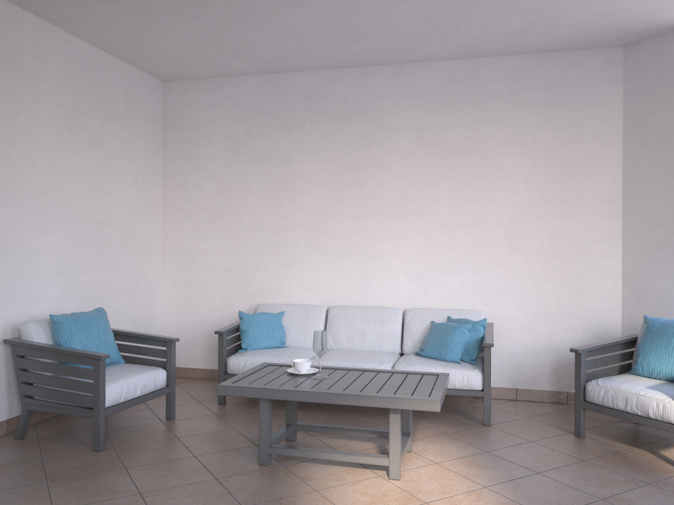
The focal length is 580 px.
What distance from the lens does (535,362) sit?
15.9 ft

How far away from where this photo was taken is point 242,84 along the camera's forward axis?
18.1ft

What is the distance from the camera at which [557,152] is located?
4806 millimetres

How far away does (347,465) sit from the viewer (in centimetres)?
338

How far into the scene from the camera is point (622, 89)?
4.68m

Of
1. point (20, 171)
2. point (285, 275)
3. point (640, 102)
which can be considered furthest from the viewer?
point (285, 275)

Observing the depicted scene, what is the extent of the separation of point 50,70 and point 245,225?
206 cm

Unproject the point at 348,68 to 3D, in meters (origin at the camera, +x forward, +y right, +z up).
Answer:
(5.26, 0.10, 1.66)

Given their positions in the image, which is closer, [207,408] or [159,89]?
[207,408]

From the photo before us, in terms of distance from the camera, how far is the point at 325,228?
5.32m

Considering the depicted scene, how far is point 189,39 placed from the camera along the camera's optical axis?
15.0 feet

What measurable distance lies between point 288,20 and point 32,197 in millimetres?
2210

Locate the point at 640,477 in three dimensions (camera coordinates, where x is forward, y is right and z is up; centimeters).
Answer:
(324, 168, -125)

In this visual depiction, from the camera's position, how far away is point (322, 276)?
5.33 metres

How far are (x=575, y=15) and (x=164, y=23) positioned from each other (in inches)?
115

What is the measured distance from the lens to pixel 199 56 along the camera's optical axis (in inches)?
197

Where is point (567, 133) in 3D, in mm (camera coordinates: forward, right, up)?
(4785, 1891, 979)

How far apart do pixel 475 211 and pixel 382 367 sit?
159 cm

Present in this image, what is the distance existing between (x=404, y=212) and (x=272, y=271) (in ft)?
4.41

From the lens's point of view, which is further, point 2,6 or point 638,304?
point 638,304

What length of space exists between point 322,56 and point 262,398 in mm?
3000

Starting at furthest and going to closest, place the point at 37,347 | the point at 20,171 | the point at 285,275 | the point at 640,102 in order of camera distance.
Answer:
the point at 285,275 > the point at 640,102 > the point at 20,171 > the point at 37,347

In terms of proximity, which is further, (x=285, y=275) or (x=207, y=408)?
(x=285, y=275)
